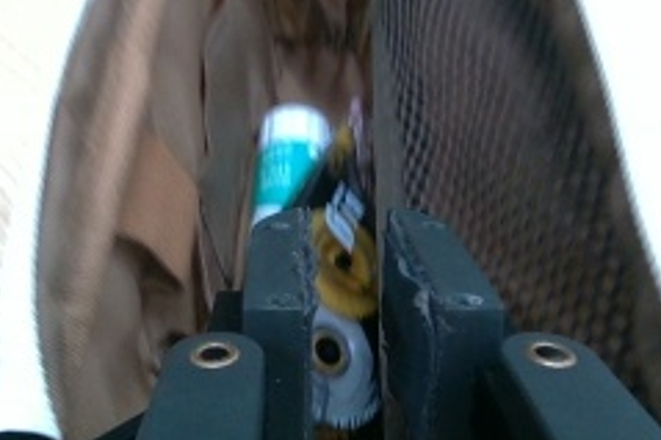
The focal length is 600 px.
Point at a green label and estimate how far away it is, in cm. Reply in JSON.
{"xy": [289, 159], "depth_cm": 19.0}
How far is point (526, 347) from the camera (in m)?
0.072
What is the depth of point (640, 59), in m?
0.260
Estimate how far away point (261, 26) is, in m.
0.214
